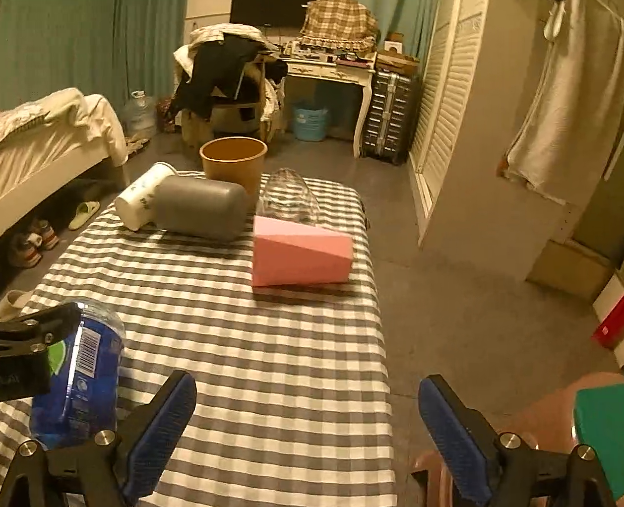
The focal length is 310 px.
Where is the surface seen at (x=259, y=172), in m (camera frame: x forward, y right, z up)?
(0.386, -0.067, 0.106)

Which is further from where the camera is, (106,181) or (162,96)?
(162,96)

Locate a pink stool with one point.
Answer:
(606,424)

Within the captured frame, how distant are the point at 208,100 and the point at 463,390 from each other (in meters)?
1.807

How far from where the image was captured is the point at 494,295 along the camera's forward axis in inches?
45.46

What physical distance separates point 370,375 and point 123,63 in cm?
395.3

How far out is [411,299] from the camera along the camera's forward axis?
1083 millimetres

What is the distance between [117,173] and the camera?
149.0 cm

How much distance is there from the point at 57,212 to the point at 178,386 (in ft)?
6.267

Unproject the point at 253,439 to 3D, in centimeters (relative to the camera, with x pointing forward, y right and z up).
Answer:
(18.1, -4.1, -12.8)

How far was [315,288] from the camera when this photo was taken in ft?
1.017

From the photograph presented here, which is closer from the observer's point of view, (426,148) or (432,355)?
(432,355)

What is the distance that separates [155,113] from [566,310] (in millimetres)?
3388

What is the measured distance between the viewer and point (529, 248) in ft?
3.875

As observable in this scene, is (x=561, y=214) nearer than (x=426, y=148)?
Yes

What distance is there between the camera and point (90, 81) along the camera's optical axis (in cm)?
222.8

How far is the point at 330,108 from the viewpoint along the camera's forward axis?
2.458 metres

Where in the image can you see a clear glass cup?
(289, 196)

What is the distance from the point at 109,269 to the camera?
29.6 centimetres
